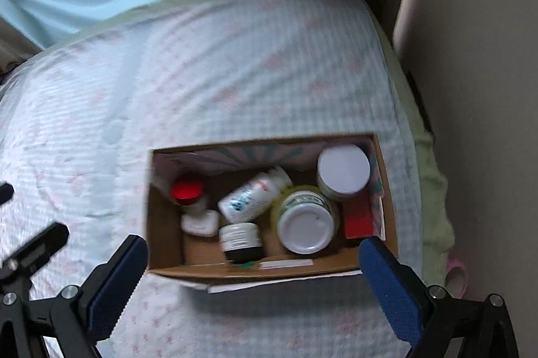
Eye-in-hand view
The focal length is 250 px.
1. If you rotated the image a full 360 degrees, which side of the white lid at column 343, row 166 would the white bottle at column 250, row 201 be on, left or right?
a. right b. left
b.
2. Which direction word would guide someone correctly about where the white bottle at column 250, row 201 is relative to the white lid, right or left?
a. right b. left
b.
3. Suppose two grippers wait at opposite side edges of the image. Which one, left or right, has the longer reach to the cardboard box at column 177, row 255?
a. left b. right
b.
